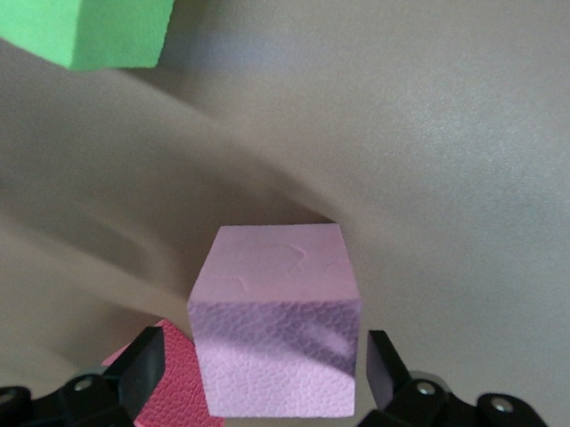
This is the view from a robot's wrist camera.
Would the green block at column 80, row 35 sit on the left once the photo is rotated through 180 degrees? no
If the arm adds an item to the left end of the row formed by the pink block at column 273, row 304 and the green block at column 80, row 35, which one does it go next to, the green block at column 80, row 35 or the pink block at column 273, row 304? the green block
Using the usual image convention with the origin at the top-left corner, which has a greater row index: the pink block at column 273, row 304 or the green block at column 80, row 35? the pink block
